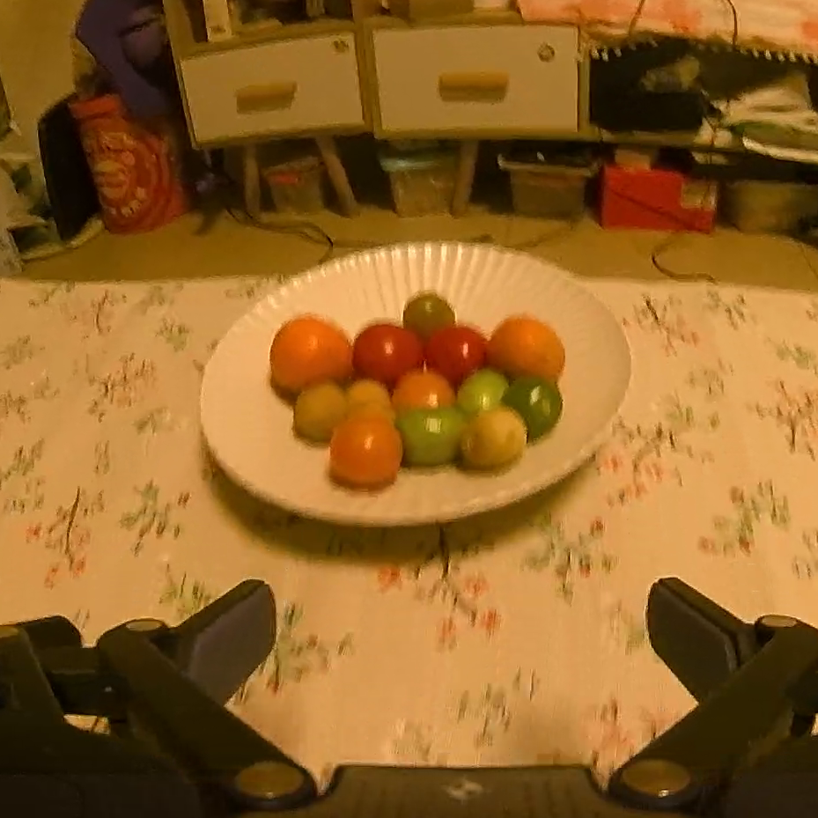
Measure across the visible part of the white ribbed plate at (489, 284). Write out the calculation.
Physical span ≈ 20.3 cm
Opposite edges: (201, 395), (630, 373)
Apparent span = √((630 − 201)² + (395 − 373)²) = 430 px
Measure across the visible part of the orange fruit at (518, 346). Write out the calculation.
Physical span ≈ 3.5 cm
Opposite edges: (489, 343), (563, 351)
Apparent span = √((563 − 489)² + (351 − 343)²) = 74 px
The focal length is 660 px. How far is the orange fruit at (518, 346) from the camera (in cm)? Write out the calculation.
Distance = focal length × physical span / apparent span = 660 × 3.5 / 74 = 31.2 cm
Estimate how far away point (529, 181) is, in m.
1.17
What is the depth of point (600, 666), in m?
0.23
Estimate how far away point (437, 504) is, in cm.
24.7
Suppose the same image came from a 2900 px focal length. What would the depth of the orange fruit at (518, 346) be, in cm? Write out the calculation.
Distance = focal length × physical span / apparent span = 2900 × 3.5 / 74 = 137.2 cm
